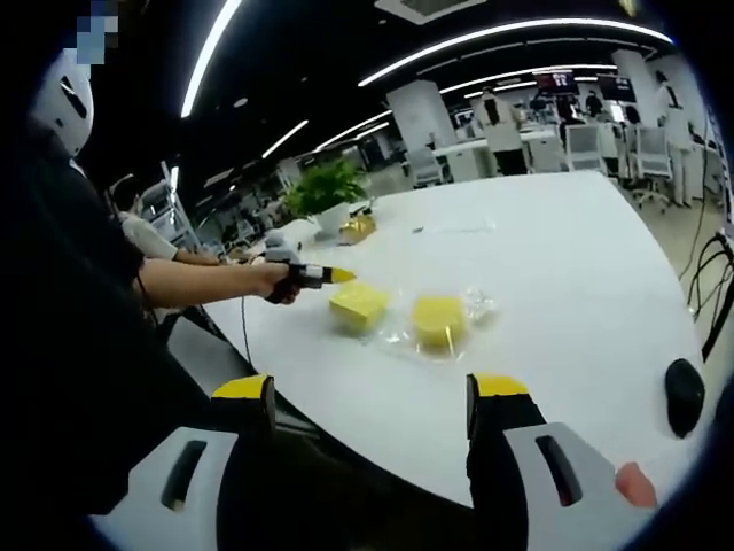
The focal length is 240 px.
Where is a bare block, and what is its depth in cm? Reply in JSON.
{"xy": [358, 304], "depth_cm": 43.2}
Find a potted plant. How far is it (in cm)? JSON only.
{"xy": [327, 185], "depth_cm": 93.7}
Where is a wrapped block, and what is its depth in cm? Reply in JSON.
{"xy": [437, 319], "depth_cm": 32.5}
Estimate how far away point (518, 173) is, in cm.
218.5
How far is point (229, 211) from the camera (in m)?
4.769
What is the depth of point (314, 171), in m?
0.927
